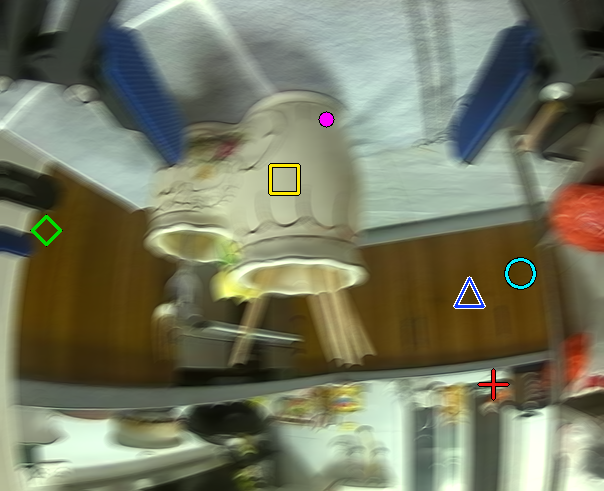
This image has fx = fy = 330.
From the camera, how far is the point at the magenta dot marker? 0.221 meters
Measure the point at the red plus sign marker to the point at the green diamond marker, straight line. 2.270 meters
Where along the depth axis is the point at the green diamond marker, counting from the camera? 0.445 meters
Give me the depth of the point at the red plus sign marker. 1.717 meters
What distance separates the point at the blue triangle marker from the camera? 1.430 meters
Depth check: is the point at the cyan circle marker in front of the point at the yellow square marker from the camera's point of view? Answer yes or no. no
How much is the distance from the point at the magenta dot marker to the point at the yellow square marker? 0.063 meters
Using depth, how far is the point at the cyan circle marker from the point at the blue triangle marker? 0.280 meters
